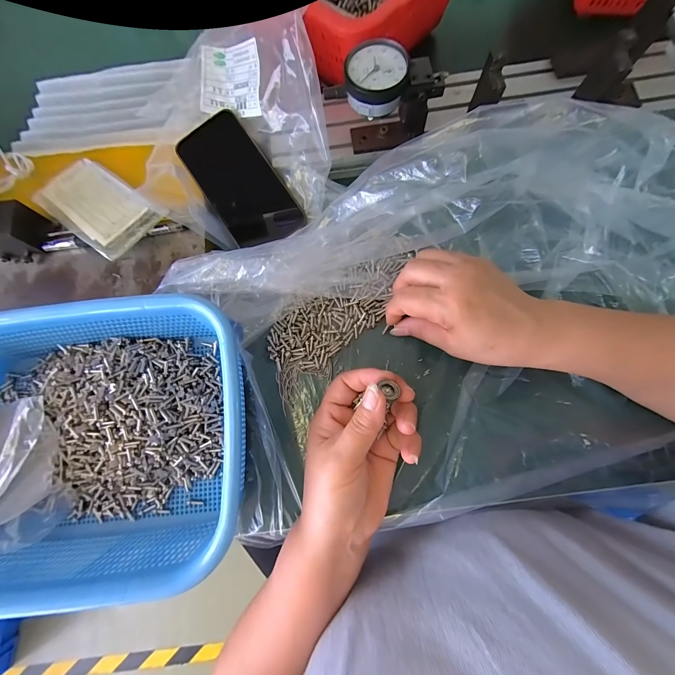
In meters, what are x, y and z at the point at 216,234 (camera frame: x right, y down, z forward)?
(-0.126, -0.107, 0.300)

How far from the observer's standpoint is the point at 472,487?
0.248 meters

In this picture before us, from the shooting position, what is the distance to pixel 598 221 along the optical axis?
0.886 feet

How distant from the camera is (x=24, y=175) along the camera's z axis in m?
0.318

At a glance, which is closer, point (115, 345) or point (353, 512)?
point (353, 512)

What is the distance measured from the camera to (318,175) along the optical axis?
0.971 feet

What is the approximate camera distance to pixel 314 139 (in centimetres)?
28.9

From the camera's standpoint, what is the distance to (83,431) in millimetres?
241

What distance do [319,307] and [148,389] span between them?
0.172 metres

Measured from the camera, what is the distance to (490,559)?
19.9 centimetres

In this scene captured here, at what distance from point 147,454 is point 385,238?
0.304 m

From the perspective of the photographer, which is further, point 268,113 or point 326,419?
point 268,113

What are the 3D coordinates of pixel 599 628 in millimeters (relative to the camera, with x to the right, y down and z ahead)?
(131, 145, 143)

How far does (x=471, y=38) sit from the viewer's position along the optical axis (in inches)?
18.05

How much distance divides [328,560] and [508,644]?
11.4cm

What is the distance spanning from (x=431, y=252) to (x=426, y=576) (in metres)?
0.257

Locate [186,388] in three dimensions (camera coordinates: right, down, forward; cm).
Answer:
(-13.9, 4.7, 26.3)

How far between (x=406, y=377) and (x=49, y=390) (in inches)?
12.80

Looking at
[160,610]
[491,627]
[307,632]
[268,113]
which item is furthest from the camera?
[160,610]

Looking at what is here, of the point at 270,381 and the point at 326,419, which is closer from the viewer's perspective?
the point at 326,419

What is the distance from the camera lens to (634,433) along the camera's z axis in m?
0.245

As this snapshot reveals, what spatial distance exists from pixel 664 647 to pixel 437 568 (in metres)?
0.118

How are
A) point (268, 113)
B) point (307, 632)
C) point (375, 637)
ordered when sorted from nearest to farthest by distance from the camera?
point (375, 637), point (307, 632), point (268, 113)
